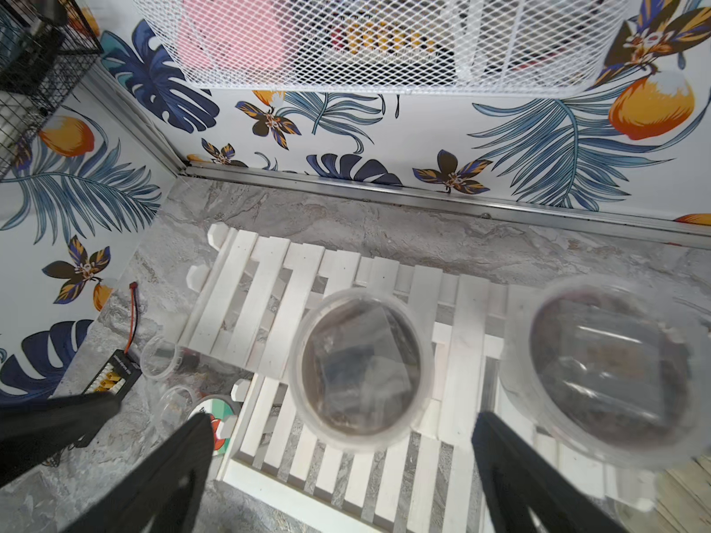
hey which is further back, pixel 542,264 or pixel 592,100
pixel 542,264

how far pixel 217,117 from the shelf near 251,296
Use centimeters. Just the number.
50.5

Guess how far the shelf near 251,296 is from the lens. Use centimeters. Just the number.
23.8

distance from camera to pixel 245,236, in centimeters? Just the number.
26.2

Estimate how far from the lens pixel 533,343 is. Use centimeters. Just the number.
13.1

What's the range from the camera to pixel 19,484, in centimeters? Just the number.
48.9

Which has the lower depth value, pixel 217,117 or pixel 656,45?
pixel 656,45

